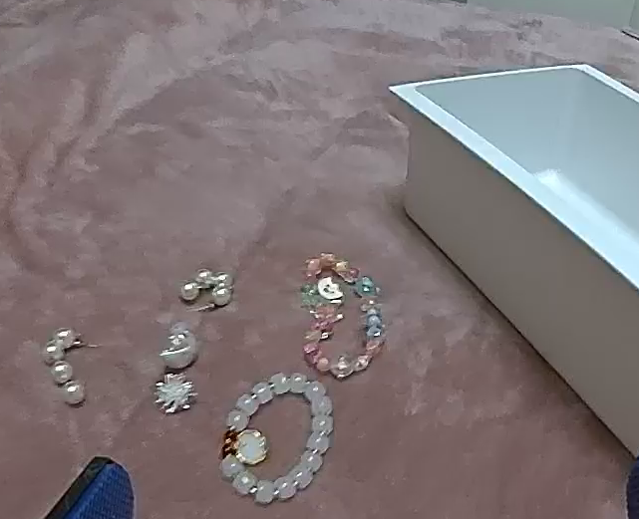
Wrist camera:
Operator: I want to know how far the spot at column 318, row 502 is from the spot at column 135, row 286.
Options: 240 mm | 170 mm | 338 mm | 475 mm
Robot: 170 mm
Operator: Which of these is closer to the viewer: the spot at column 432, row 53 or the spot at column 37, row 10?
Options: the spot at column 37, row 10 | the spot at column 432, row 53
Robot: the spot at column 432, row 53
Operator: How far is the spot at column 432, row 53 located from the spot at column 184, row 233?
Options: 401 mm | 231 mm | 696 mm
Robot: 401 mm
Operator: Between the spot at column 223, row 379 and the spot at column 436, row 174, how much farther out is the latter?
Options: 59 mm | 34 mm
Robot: 59 mm
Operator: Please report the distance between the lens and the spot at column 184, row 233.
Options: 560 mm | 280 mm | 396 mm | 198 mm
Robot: 396 mm
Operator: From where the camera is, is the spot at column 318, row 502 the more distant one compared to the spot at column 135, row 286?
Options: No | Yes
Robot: No
